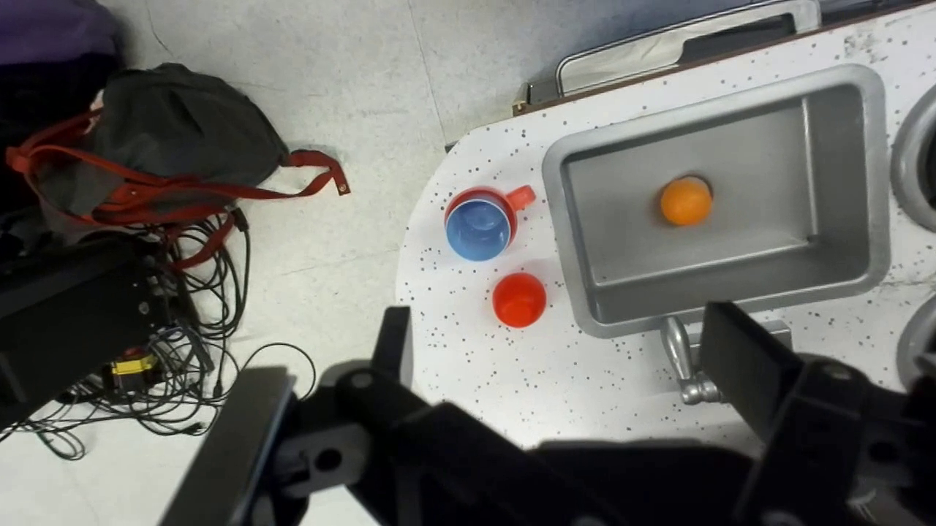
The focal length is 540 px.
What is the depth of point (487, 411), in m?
0.523
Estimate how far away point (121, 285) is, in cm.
104.9
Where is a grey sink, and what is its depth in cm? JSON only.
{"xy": [760, 161], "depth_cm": 47.4}
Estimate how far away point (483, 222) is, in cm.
39.8
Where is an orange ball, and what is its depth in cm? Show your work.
Pixel: (685, 201)
Opposite edges: (686, 176), (686, 226)
Size in pixels = 226 - 176 = 50 px
Actual size ~ 4.5 cm
Distance from the camera = focal length * actual size / size in pixels = 540 * 4.5 / 50 = 48.6 cm
